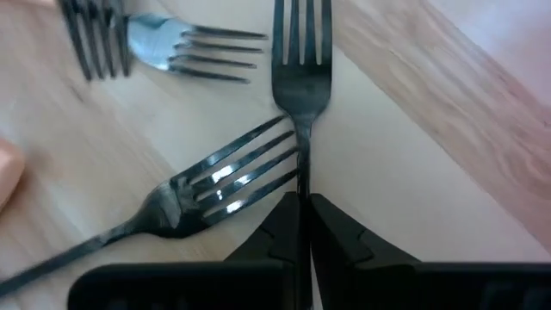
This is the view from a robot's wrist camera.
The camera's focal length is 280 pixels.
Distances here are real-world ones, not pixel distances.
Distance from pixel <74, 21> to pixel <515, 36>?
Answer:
About 18.6 centimeters
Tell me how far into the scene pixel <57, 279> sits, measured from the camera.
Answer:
About 10.5 centimeters
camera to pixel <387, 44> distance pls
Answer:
About 11.7 centimeters
